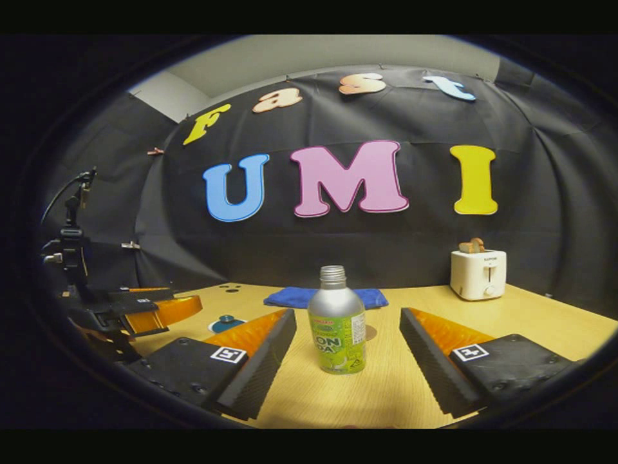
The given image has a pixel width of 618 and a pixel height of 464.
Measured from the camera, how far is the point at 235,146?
2.500ft

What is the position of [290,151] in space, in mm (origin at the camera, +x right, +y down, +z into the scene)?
(-82, -337, 707)

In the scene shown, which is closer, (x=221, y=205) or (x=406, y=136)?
(x=406, y=136)

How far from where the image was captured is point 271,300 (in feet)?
1.93

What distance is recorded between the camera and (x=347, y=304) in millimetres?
208

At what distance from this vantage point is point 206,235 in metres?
0.82

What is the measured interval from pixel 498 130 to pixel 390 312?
889 millimetres

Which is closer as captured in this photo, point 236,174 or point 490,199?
point 490,199

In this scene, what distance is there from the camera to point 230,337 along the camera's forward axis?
4.09 inches

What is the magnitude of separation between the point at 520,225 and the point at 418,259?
0.46 meters

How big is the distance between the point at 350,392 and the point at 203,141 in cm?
113.1

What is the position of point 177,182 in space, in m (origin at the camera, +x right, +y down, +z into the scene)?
(-0.694, -0.284, 0.862)

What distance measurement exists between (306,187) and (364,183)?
0.661ft

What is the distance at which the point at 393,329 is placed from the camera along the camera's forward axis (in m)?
0.35

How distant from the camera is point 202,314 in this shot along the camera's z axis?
1.639ft

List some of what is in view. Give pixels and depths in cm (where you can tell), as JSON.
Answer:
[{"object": "bottle", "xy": [337, 322], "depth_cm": 20.4}, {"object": "teacup", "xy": [226, 322]}]

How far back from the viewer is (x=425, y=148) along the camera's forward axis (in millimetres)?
562
